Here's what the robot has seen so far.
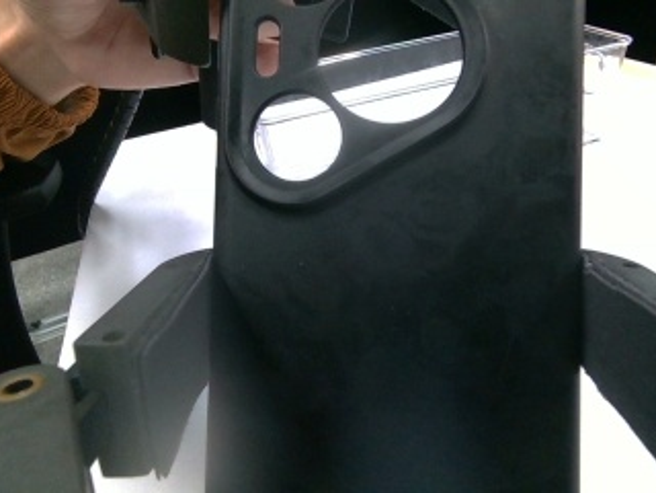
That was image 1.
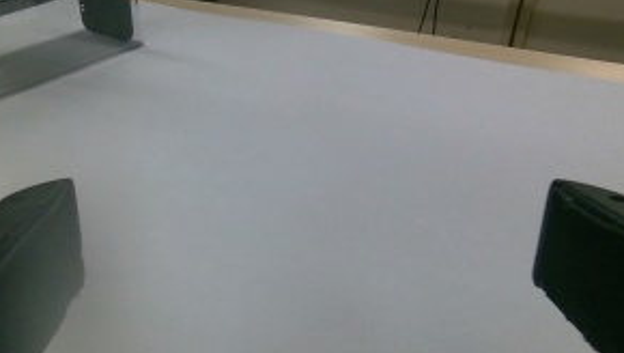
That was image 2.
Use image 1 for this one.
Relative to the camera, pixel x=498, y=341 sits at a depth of 3.1 inches.
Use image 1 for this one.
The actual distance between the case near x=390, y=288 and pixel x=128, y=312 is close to 1.7 inches.
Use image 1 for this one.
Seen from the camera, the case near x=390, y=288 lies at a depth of 3.1 inches.
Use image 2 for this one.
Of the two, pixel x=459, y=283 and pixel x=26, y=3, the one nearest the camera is pixel x=459, y=283.
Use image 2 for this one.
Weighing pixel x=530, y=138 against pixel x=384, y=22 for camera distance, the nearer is pixel x=530, y=138.
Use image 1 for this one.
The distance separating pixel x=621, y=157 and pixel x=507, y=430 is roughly 11.9 inches.
